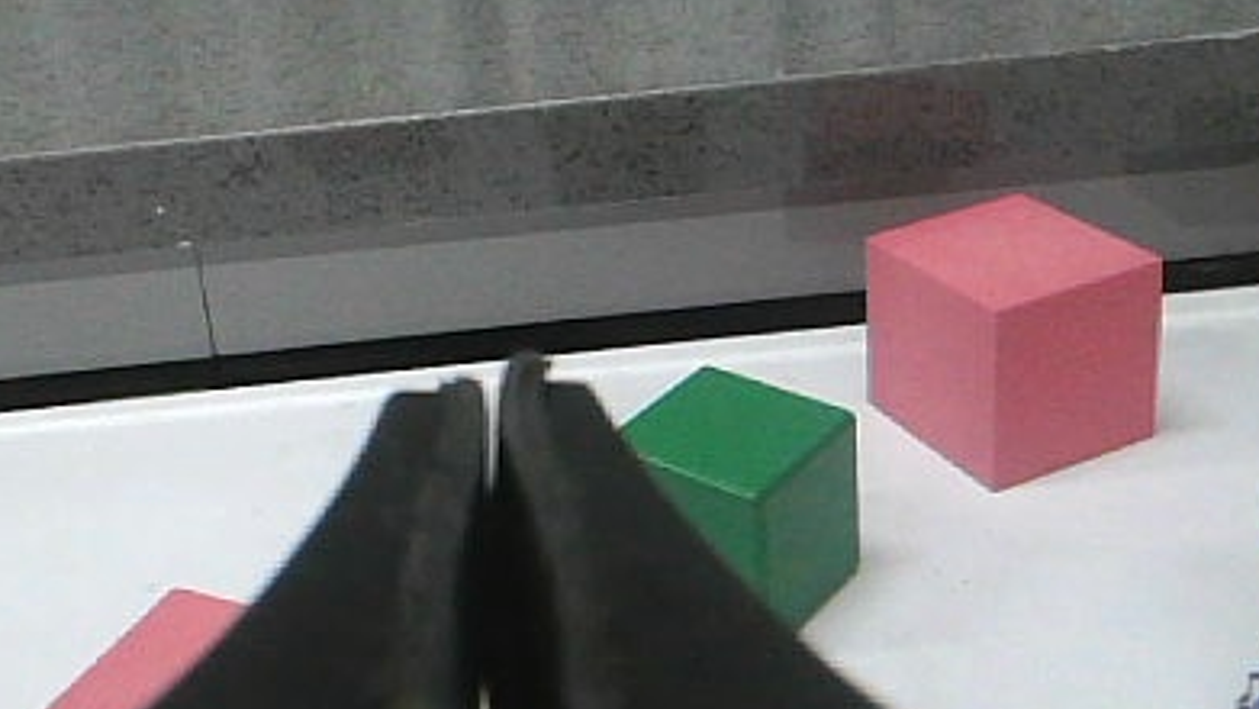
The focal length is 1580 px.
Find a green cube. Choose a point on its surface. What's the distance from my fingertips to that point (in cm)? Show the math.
Where the fingertips would meet: pixel (479, 580), depth ≈ 11.6 cm
Green cube: pixel (751, 459), depth ≈ 40.5 cm
Ahead = object depth - fingertip depth = 40.5 - 11.6 = 28.9 cm
Right of the fingertips ≈ 6.9 cm
Down from the fingertips ≈ 5.1 cm
Straight-line distance = √(ahead² + right² + down²) = √(28.9² + 6.9² + 5.1²) = 30.1 cm
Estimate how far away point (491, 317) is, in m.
0.57
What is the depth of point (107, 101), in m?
0.58
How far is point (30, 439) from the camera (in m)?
0.55
